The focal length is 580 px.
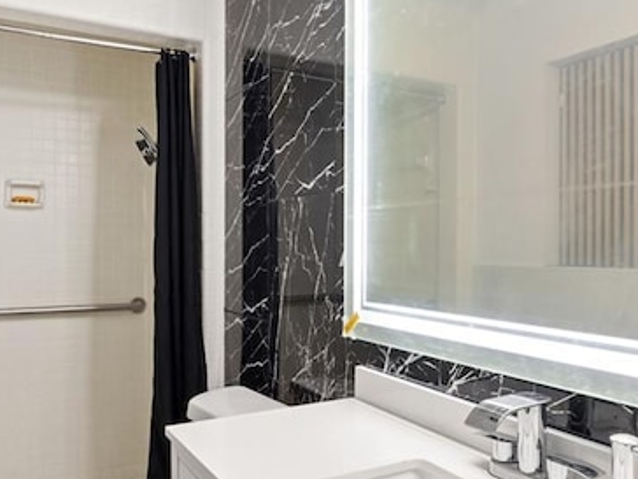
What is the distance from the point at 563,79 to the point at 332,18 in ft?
2.34

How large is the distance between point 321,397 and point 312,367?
0.28 ft

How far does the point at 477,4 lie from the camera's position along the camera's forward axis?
1.08 metres

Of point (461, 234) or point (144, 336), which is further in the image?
point (144, 336)

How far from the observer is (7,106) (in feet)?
8.08

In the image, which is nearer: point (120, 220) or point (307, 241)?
point (307, 241)

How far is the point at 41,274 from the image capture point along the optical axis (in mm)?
2538

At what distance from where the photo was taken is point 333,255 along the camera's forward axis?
145 cm

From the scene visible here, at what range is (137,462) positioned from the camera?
272 centimetres

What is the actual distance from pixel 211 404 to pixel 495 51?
1247 millimetres

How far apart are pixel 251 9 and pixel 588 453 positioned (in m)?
1.61

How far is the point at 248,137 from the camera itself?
6.27 ft

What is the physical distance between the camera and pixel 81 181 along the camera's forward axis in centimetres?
262

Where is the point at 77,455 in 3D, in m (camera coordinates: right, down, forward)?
(-1.11, 0.99, 2.60)

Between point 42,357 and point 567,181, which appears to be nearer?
point 567,181

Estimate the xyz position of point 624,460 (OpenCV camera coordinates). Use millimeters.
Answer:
(378, 275, 742)

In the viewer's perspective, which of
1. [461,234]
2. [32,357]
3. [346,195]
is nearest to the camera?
[461,234]

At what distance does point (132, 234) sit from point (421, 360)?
1.92m

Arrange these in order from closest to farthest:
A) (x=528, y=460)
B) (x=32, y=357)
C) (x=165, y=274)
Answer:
(x=528, y=460), (x=165, y=274), (x=32, y=357)

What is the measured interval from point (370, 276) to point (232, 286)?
811 mm

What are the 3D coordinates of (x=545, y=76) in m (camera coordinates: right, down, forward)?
(0.36, -0.26, 0.96)

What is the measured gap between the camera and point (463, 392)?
42.8 inches

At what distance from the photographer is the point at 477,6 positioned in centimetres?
108
